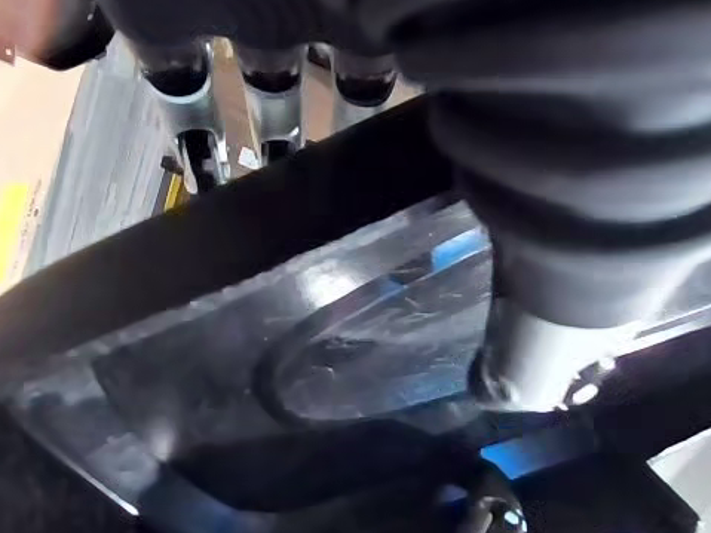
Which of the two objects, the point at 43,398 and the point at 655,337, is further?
the point at 655,337

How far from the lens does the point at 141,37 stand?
3.41 inches

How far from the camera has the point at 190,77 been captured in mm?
108

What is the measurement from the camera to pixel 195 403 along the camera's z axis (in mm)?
144

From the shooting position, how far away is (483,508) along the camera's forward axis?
8.12 inches

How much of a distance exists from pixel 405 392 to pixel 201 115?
0.457ft

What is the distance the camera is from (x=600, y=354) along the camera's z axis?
0.083 metres

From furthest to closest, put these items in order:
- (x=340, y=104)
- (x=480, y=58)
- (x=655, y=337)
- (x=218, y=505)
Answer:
1. (x=655, y=337)
2. (x=218, y=505)
3. (x=340, y=104)
4. (x=480, y=58)

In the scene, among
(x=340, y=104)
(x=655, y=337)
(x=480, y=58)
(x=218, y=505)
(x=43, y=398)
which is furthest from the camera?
(x=655, y=337)

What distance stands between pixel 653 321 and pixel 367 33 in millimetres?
210

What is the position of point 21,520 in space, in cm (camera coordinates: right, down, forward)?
(-7.9, 6.0, 9.8)

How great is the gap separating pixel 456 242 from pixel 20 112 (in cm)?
41.2

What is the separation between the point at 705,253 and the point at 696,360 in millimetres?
227

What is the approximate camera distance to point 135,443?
14.6 centimetres

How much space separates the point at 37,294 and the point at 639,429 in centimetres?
28.5

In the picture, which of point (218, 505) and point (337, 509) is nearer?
point (218, 505)

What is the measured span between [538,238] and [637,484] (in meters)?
0.242

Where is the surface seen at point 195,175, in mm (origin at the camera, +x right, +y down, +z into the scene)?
(-49, -27, 140)

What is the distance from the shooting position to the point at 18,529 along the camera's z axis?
0.318ft

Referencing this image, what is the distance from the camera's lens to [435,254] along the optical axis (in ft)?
0.505

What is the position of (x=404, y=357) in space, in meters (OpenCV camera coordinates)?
(0.020, 0.037, 0.186)

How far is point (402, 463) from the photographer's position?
23.3 cm

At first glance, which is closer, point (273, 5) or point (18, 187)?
point (273, 5)
